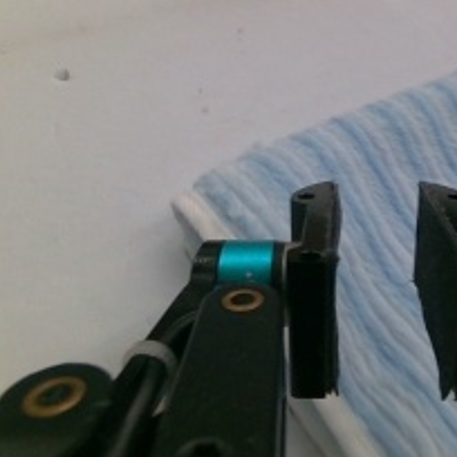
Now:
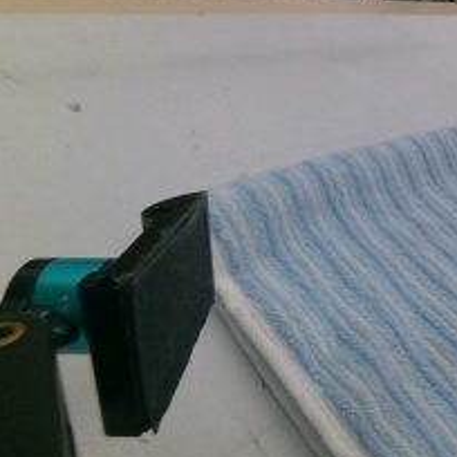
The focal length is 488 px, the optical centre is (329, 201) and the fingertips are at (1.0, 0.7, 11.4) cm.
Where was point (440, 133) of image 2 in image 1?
out of view
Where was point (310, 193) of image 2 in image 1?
[343, 153]
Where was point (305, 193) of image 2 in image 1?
[337, 154]
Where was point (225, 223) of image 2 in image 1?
[234, 200]
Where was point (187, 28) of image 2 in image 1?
out of view
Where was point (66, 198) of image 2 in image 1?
[55, 192]
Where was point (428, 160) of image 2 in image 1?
out of view
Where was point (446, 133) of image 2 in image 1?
out of view
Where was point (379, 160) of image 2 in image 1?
[426, 106]
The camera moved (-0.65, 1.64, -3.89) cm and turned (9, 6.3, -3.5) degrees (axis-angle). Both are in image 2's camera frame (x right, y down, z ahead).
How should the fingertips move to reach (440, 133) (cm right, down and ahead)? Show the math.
Same point in image 1: out of view, so can't triangulate
Estimated depth ≈ 28.6 cm
Right of the camera = (x − centre x) × depth ÷ focal length = (440 − 329) × 28.6 ÷ 488 = 6.5 cm
Down from the camera = (y − centre y) × depth ÷ focal length = (133 − 201) × 28.6 ÷ 488 = -4.0 cm
Offset = (right, down, depth) − fingertips = (6.5, -4.0, 28.6) − (1.0, 0.7, 11.4) = (5.5, -4.7, 17.2) cm
Between the fingers? no
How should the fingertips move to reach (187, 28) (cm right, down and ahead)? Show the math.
Same point in image 1: out of view, so can't triangulate
Estimated depth ≈ 32.6 cm
Right of the camera ≈ -9.6 cm
Down from the camera ≈ -11.7 cm
Offset = (right, down, depth) − fingertips = (-9.6, -11.7, 32.6) − (1.0, 0.7, 11.4) = (-10.6, -12.4, 21.2) cm
Between the fingers? no
